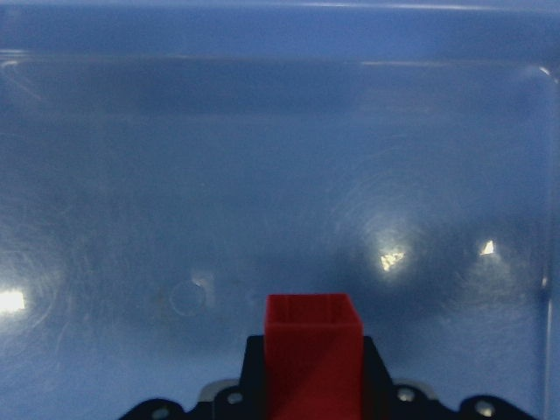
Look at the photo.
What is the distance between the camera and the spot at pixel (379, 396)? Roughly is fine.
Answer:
Looks like 0.12 m.
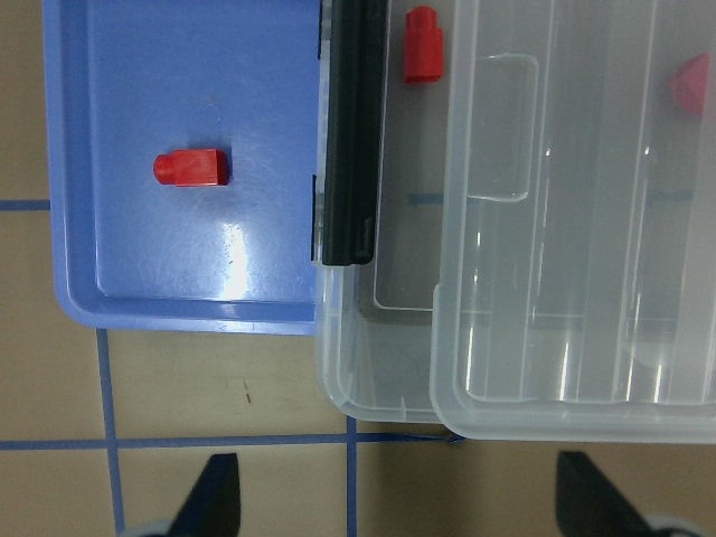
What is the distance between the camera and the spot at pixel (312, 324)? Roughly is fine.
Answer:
Looks like 0.47 m.
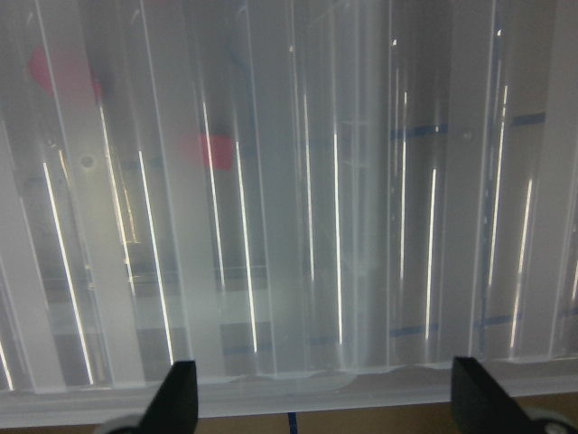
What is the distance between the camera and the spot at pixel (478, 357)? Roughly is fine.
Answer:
Looks like 0.33 m.
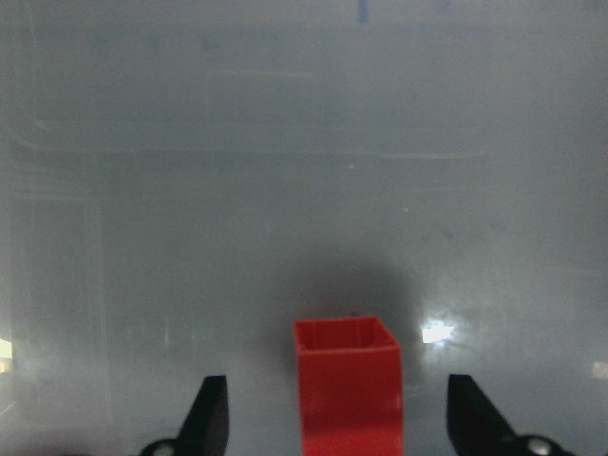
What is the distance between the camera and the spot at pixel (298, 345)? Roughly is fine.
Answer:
Looks like 0.13 m.
